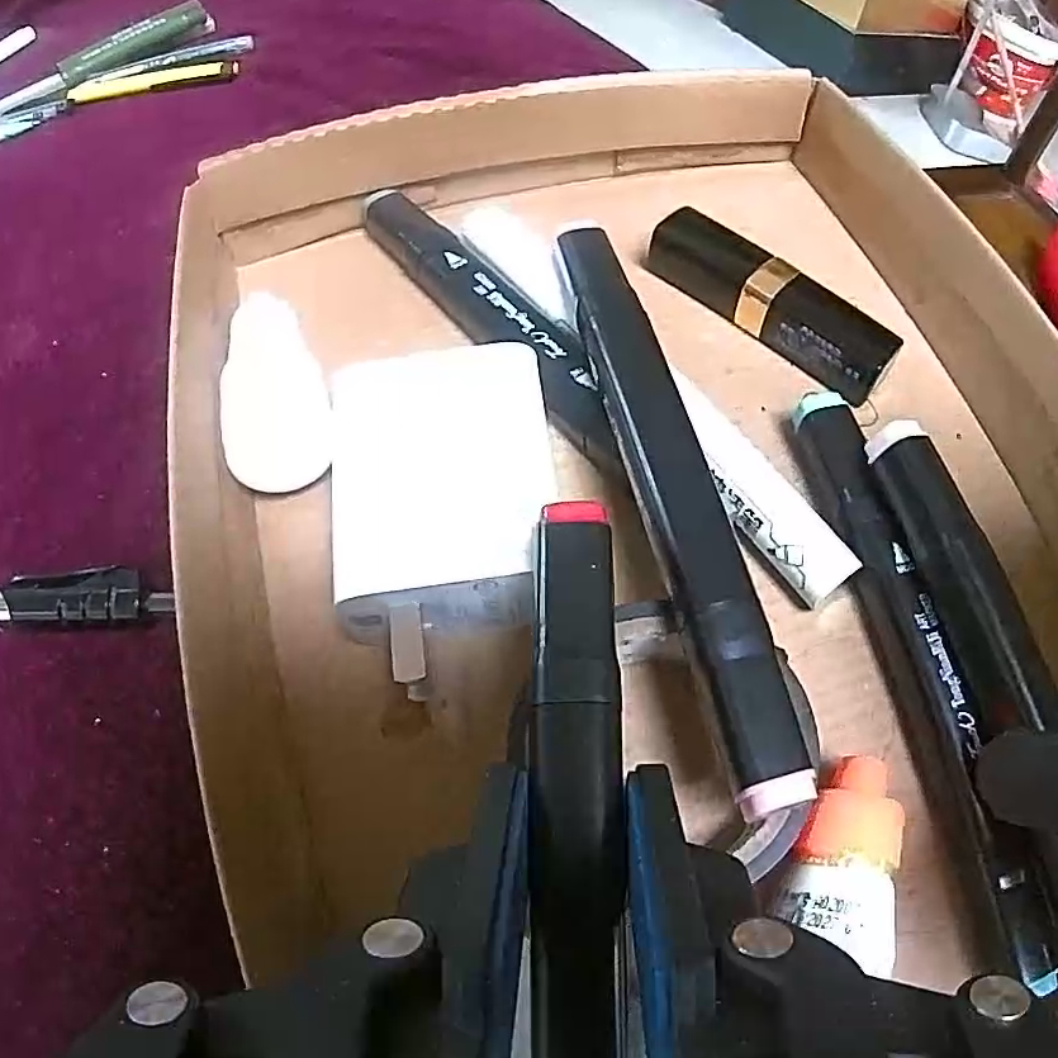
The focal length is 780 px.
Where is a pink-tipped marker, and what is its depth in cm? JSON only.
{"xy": [677, 501], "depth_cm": 14.7}
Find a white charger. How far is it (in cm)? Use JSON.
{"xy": [436, 475], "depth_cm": 15.3}
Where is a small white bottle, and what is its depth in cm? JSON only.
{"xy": [271, 399], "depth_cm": 16.5}
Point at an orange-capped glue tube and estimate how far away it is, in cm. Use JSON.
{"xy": [848, 855], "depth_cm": 12.8}
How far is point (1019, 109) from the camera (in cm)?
156.9
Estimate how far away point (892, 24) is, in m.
1.493
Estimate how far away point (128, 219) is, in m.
0.230
